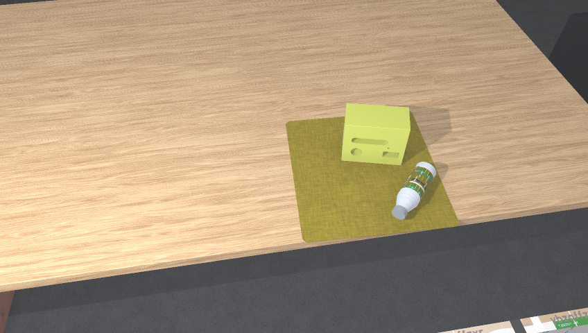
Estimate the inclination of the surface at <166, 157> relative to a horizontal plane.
0 deg
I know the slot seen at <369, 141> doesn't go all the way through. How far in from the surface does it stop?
1.4 centimeters
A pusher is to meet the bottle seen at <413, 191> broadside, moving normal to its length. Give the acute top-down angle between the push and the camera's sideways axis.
35 deg
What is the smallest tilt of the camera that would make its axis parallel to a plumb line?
40 deg
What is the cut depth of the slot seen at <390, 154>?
1.6 centimeters
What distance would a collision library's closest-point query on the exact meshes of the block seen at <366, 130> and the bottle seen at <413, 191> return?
3.5 centimeters
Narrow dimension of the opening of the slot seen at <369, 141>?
1.7 centimeters
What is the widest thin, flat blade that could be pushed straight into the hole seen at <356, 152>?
2.6 centimeters
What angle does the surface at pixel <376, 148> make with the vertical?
2 deg
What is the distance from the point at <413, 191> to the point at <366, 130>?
16.7 centimeters
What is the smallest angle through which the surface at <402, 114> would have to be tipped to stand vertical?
90 deg
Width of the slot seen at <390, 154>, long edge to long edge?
1.9 centimeters
